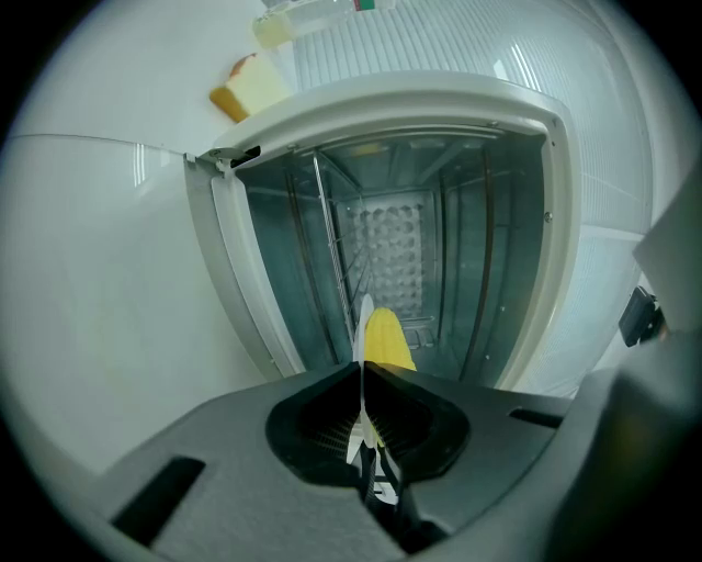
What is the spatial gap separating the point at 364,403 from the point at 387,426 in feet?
0.08

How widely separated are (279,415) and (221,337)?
102mm

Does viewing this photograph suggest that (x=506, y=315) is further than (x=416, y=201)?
No

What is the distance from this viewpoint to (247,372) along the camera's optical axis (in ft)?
0.42

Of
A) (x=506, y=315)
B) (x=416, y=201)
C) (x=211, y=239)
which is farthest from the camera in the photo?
(x=416, y=201)

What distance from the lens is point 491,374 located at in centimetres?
15.7

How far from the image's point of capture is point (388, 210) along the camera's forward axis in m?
0.31

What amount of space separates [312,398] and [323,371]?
28 mm

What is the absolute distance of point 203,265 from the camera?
0.10 metres

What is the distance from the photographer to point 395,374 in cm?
8.1

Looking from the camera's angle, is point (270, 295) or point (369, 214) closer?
point (270, 295)

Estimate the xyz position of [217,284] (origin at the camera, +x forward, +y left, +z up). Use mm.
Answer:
(112, 111, -2)

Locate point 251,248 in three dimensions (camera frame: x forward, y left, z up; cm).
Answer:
(11.8, 8.2, 2.7)

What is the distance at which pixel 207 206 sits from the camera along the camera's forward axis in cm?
9.4

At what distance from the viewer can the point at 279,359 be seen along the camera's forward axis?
146mm

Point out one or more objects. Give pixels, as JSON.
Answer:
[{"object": "cob", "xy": [385, 338]}]

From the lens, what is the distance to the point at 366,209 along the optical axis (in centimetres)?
31.8

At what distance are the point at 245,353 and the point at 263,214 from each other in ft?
0.41
